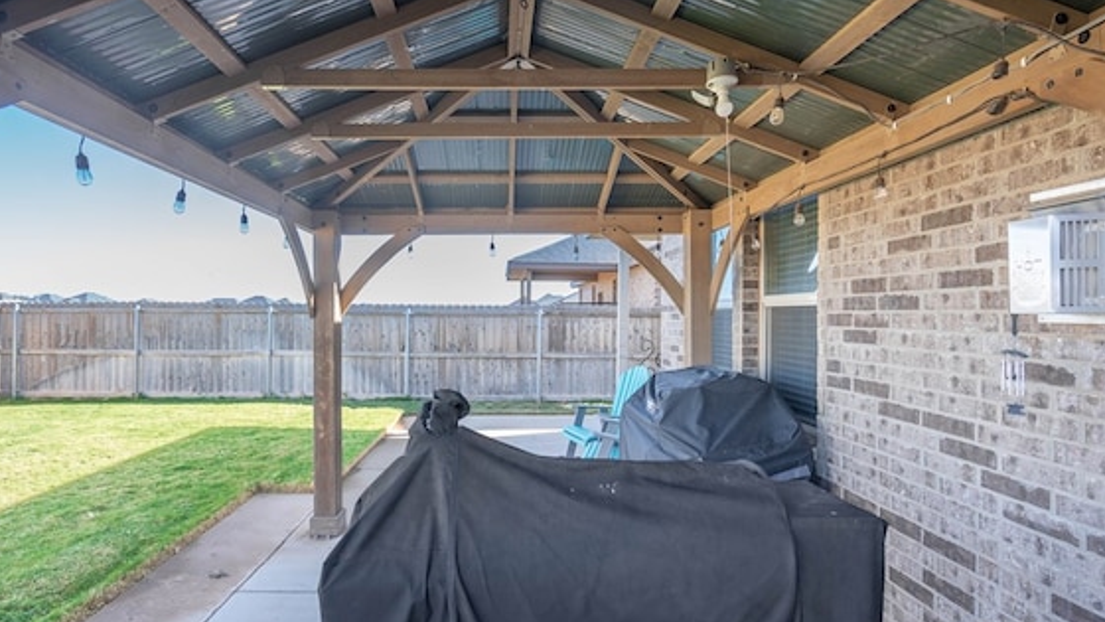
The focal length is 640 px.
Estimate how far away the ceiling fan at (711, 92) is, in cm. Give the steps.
Opposite edges: (732, 60), (702, 106)
Actual span ~ 23.4 cm
Span in pixels = sqrt((732 - 702)**2 + (106 - 60)**2) = 55 px
Depth = focal length * actual span / span in pixels = 640 * 23.4 / 55 = 272.3 cm
